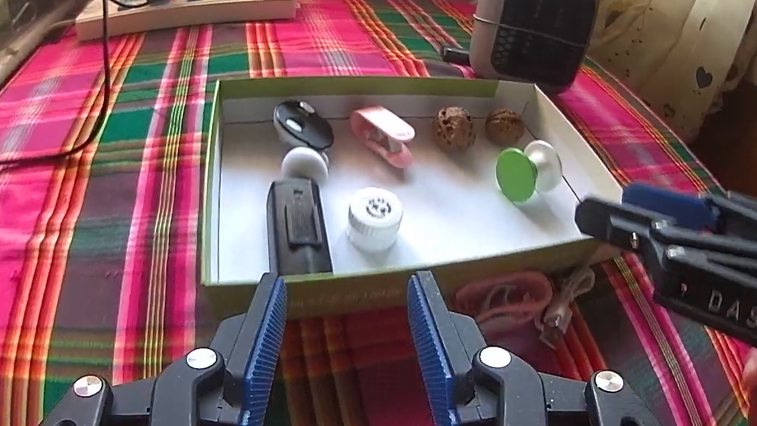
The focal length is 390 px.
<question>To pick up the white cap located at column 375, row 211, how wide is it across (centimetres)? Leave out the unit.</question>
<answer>2.5</answer>
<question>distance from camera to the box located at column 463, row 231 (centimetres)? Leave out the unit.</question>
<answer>20.8</answer>
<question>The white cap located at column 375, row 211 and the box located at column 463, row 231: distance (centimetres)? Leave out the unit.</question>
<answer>5.7</answer>
